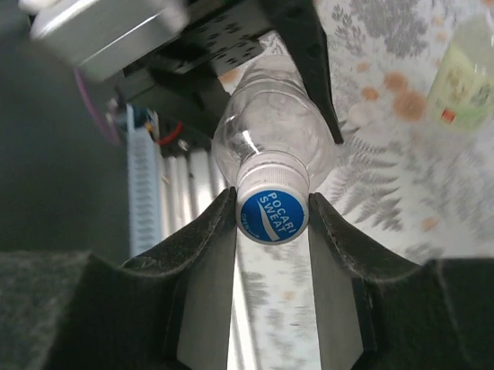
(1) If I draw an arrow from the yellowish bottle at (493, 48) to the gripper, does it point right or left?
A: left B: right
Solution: A
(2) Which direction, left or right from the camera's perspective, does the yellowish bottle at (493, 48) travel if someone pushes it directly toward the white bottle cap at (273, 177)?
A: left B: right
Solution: A
